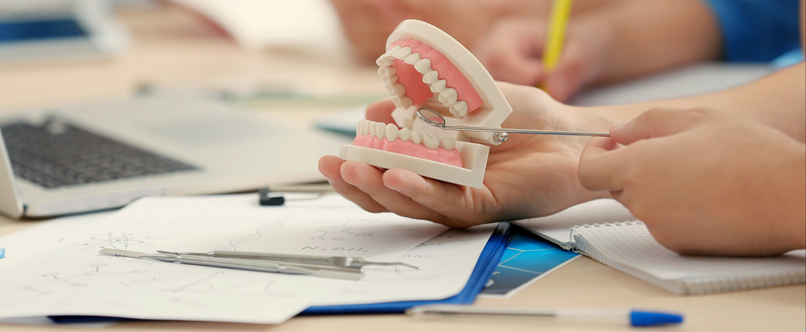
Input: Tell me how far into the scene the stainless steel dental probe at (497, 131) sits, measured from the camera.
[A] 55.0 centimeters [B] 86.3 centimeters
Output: A
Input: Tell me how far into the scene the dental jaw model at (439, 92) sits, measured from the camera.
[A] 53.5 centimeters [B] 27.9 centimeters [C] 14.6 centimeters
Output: A
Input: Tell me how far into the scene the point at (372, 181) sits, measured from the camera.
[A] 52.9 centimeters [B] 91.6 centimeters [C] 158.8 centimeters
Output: A
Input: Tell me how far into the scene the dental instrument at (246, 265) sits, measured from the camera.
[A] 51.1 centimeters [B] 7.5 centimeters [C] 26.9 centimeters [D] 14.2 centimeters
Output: A
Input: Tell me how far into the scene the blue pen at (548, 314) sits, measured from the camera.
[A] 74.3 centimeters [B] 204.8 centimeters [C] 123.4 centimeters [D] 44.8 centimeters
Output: D
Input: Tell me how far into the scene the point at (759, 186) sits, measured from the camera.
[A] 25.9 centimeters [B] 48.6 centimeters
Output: B
